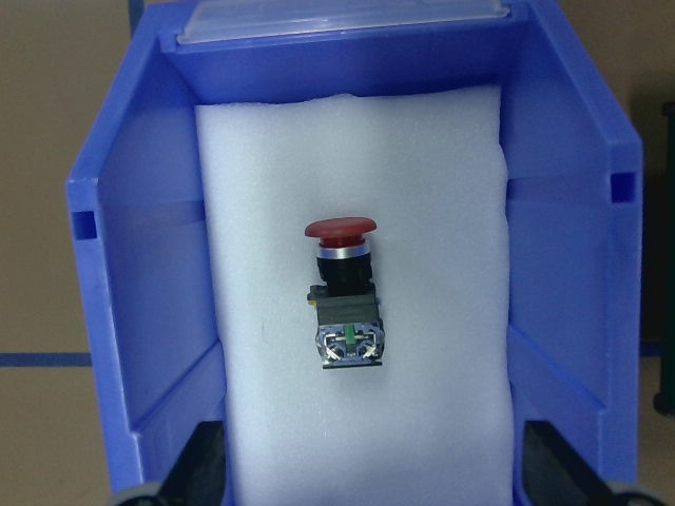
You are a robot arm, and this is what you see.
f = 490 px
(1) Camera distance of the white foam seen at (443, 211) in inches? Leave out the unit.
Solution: 10.8
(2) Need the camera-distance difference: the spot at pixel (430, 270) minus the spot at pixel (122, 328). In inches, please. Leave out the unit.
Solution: 3.6
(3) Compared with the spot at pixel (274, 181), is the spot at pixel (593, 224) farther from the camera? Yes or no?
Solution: No
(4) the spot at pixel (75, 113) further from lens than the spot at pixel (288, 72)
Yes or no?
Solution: Yes
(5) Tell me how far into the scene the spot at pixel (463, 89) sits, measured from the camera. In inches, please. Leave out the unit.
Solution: 10.4
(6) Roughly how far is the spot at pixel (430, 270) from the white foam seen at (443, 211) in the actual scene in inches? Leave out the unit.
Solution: 1.3
